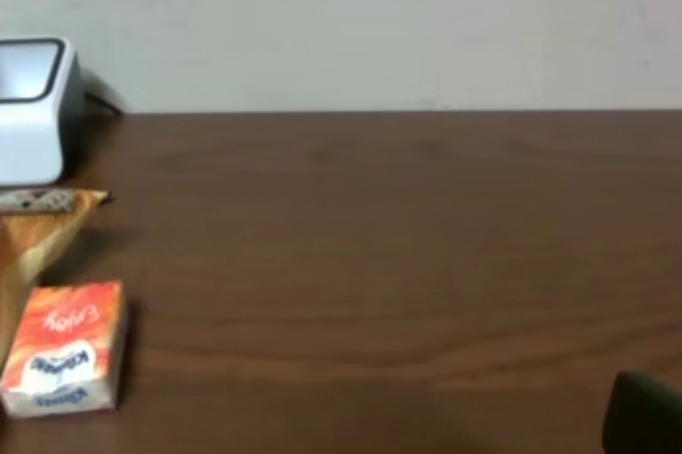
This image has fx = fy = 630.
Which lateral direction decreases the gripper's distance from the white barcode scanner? Left.
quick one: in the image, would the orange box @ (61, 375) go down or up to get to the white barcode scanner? Up.
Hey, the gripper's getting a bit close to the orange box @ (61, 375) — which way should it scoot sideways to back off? Right.
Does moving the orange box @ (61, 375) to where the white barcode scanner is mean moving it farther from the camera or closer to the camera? Farther.
